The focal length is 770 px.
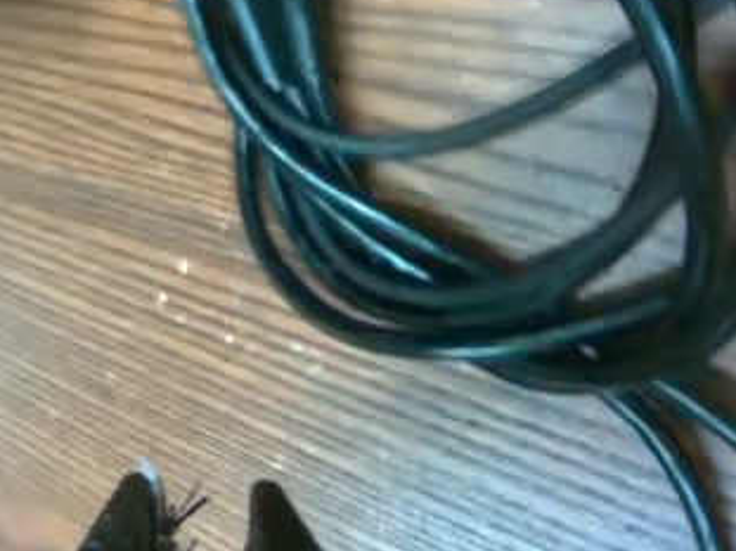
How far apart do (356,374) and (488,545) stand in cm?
4.0

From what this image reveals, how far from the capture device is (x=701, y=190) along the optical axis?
11.7 cm

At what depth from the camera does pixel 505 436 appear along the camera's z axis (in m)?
0.151

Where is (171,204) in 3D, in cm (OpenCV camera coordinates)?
(-4.5, -1.6, 17.3)

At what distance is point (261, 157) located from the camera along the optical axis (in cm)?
15.8

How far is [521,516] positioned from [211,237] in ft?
0.275

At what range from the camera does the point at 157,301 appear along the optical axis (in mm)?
179

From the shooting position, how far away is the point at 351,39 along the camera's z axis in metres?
0.150

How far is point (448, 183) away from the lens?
147 millimetres

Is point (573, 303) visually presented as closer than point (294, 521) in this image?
No

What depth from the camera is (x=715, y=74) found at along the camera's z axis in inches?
5.06

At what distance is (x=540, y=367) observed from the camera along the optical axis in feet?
0.441

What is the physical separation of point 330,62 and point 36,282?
10.2 cm

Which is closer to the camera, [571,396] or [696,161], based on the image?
[696,161]

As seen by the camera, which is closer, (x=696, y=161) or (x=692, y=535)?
(x=696, y=161)

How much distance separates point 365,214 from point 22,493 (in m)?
0.139

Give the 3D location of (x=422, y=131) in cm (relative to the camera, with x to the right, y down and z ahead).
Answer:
(0.9, -2.7, 14.7)
